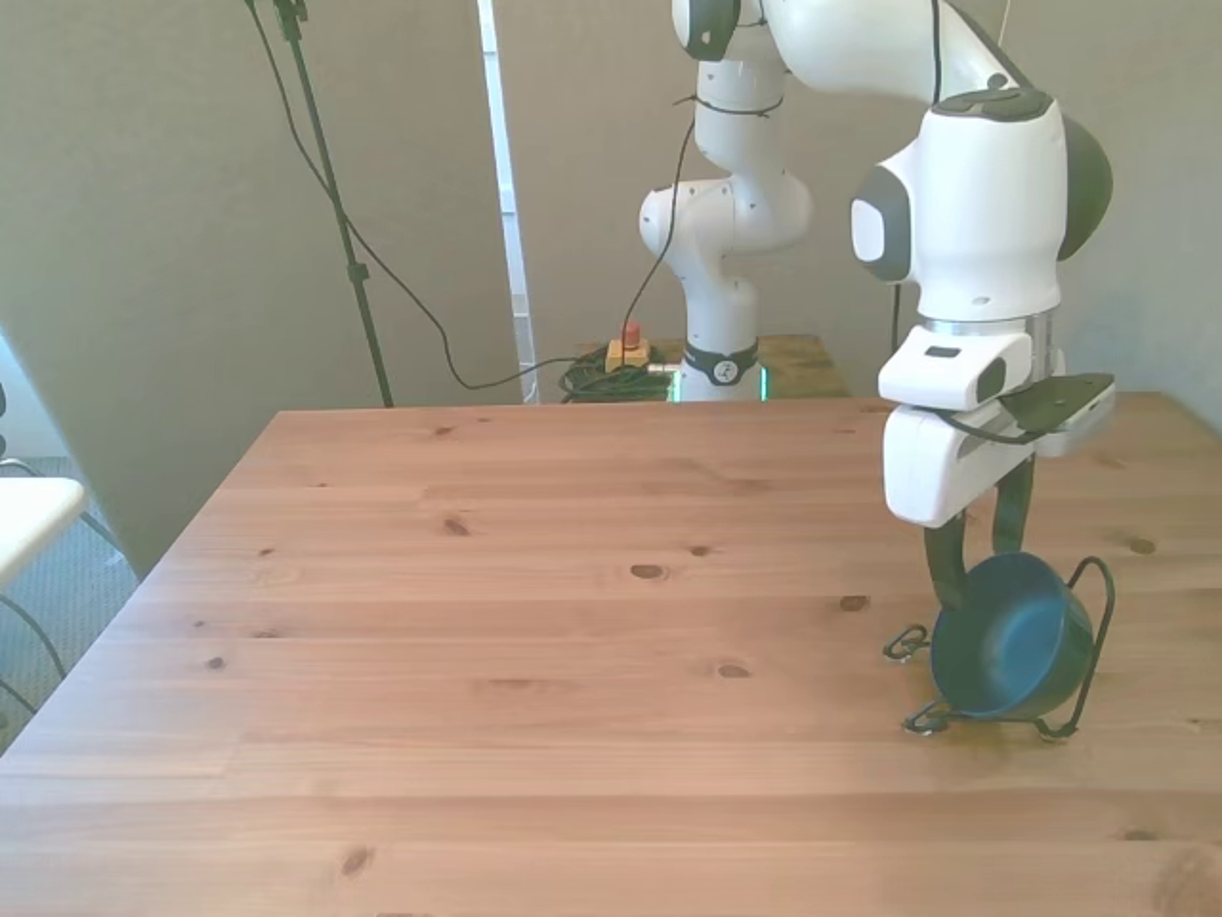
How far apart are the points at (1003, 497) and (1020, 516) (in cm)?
1.9
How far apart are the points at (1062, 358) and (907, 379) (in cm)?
16.9
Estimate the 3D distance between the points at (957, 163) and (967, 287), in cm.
7.5
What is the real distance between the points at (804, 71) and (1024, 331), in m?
0.338
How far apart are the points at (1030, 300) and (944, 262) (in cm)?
5.6
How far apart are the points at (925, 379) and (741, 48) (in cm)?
50.6
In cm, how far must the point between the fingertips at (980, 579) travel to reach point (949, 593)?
5.3
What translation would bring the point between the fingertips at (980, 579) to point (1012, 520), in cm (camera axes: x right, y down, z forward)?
2.8, -4.6, 0.4
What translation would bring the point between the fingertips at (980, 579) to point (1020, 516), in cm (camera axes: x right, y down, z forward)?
3.0, -4.9, -0.2
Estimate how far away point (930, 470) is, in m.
0.474
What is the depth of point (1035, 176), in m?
0.438
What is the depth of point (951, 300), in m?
0.483
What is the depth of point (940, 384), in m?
0.462
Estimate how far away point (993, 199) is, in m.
0.445
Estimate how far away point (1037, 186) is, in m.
0.440
